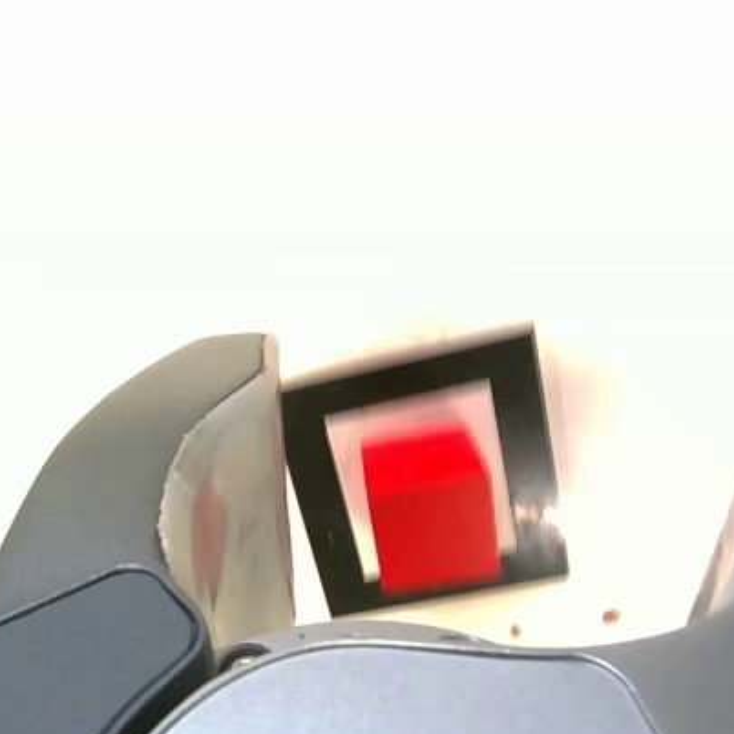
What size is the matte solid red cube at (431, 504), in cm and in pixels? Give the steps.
Actual size ~ 5.6 cm
Opposite edges: (420, 431), (444, 586)
Size in pixels = sqrt((444 - 420)**2 + (586 - 431)**2) = 157 px
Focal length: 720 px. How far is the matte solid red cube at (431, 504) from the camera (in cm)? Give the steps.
Depth = focal length * actual size / size in pixels = 720 * 5.6 / 157 = 25.7 cm
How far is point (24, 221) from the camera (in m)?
0.249
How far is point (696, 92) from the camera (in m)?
0.221
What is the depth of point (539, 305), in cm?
24.7
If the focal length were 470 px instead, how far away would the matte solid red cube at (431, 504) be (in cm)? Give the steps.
Depth = focal length * actual size / size in pixels = 470 * 5.6 / 157 = 16.8 cm
